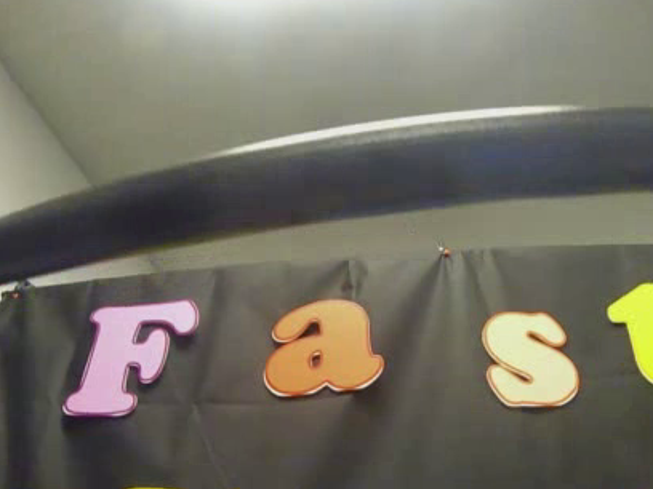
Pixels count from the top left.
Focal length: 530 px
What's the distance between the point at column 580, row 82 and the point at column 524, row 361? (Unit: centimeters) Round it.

181 cm

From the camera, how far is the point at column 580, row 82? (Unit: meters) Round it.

2.05 m

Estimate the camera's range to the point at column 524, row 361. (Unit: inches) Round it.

34 in

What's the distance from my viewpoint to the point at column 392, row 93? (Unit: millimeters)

2220 mm

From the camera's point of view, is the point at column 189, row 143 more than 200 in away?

no

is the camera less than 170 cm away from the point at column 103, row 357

yes

